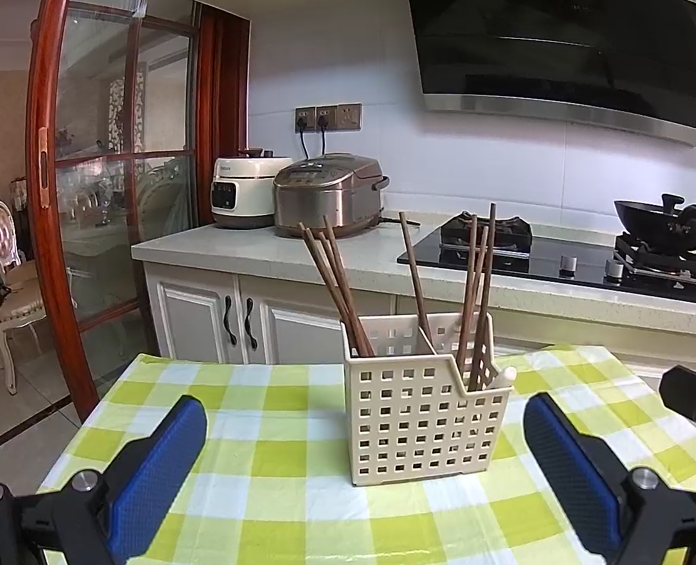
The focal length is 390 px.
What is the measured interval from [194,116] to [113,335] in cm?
85.4

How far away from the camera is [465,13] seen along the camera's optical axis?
79.0cm

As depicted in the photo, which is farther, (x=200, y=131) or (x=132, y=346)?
(x=200, y=131)

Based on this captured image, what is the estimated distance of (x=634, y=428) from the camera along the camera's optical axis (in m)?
0.37

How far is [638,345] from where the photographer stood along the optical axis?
550mm

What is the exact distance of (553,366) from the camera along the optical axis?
21.12 inches

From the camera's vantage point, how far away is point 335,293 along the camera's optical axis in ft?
1.13

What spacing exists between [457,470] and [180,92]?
1499 millimetres

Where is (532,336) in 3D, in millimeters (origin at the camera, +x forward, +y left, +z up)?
(635, -331, -97)

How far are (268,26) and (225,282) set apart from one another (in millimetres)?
1069

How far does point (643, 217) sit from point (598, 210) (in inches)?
13.84

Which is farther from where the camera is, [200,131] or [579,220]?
[200,131]

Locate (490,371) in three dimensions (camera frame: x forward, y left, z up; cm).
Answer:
(34.9, -13.7, -8.6)

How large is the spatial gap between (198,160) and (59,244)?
0.66 meters

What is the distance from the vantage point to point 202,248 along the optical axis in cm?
93.2

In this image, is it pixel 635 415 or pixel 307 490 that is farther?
pixel 635 415

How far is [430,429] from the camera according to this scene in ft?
1.03

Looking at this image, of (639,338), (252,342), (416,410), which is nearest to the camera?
(416,410)

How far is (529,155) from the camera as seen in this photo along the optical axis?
1.04 m

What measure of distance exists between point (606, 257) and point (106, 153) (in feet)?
4.83

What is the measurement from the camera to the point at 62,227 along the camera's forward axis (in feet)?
2.94

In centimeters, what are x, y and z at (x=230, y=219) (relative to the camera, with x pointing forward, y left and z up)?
(115.1, 36.6, 19.7)

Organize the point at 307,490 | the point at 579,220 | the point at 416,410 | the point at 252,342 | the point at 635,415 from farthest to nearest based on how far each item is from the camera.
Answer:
the point at 579,220, the point at 252,342, the point at 635,415, the point at 307,490, the point at 416,410
